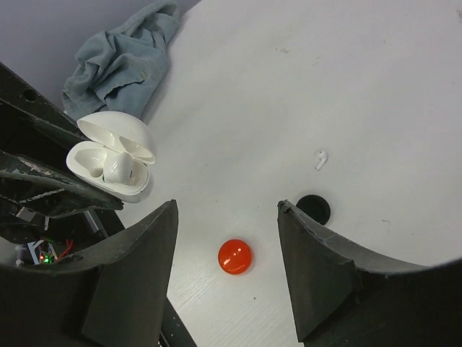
Relative to the camera, where is the white earbud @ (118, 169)? Axes are x right, y down, z forward; units are metres.
(-0.058, -0.003, 0.145)
